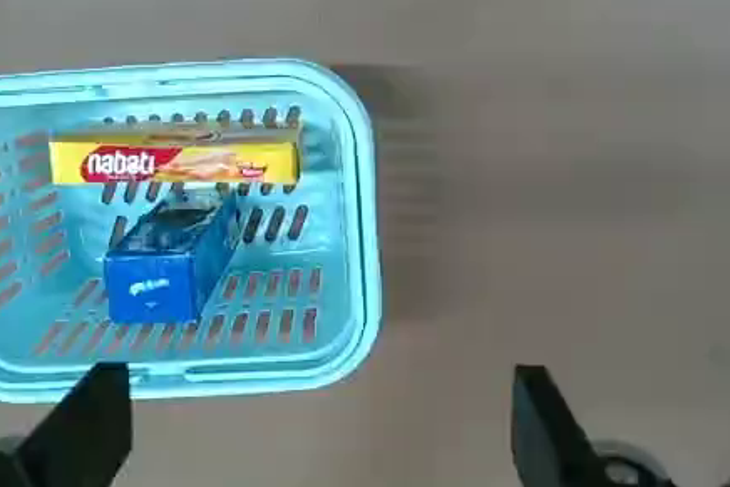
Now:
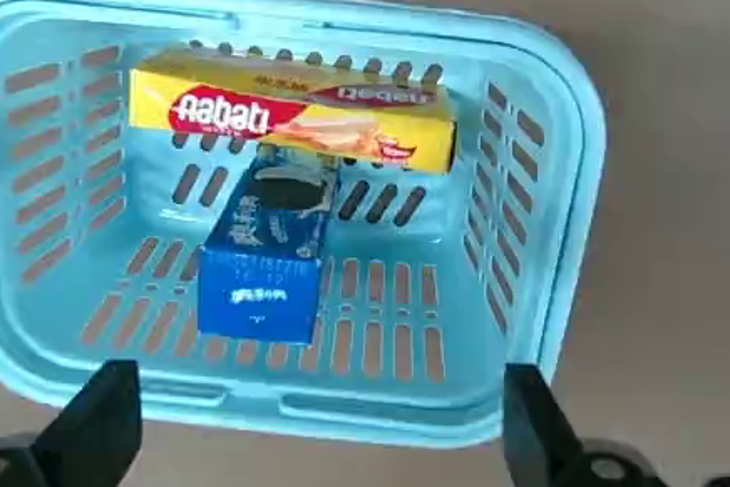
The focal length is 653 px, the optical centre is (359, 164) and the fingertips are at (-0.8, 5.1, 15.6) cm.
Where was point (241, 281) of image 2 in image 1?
[136, 277]
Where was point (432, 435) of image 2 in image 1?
[301, 377]
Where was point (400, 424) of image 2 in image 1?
[277, 372]
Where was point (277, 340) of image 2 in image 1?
[173, 323]
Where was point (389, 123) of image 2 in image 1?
[244, 151]
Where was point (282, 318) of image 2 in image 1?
[168, 301]
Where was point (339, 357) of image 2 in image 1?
[234, 335]
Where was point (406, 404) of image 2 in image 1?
[283, 359]
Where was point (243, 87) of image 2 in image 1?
[135, 142]
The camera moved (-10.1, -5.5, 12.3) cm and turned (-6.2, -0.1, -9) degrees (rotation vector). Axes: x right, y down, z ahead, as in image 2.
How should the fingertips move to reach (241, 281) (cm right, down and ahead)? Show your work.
In image 1: (136, 277)
Lens distortion: small
Corrected for the turn = (136, 277) rotated by (6.2, 0.1, 9) degrees = (130, 170)
Shift in x = 130 - 241 = -111 px
Pixels from centre = 130 - 359 = -229 px
Depth = (focal length * move right - pixels from centre * move ahead) / shift = (653 * (-10.1) - (-229) * 12.3) / (-111) = (-6595.3 - (-2816.7)) / (-111) = -3778.6 / (-111) = 34.0 cm
Right of the camera = (x - centre x) * depth / focal length = (241 - 359) * 34.0 / 653 = -6.1 cm
Down from the camera = (y - centre y) * depth / focal length = (281 - 164) * 34.0 / 653 = 6.1 cm
Offset = (right, down, depth) - fingertips = (-6.1, 6.1, 34.0) - (-0.8, 5.1, 15.6) = (-5.3, 1.0, 18.4) cm
Between the fingers? no
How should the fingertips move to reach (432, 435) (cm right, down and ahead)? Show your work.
In image 1: (301, 377)
Lens distortion: small
Corrected for the turn = (301, 377) rotated by (6.2, 0.1, 9) degrees = (277, 290)
Shift in x = 277 - 432 = -155 px
Pixels from centre = 277 - 359 = -82 px
Depth = (focal length * move right - pixels from centre * move ahead) / shift = (653 * (-10.1) - (-82) * 12.3) / (-155) = (-6595.3 - (-1008.6)) / (-155) = -5586.7 / (-155) = 36.0 cm
Right of the camera = (x - centre x) * depth / focal length = (432 - 359) * 36.0 / 653 = 4.0 cm
Down from the camera = (y - centre y) * depth / focal length = (435 - 164) * 36.0 / 653 = 14.9 cm
Offset = (right, down, depth) - fingertips = (4.0, 14.9, 36.0) - (-0.8, 5.1, 15.6) = (4.8, 9.8, 20.4) cm
Between the fingers? no
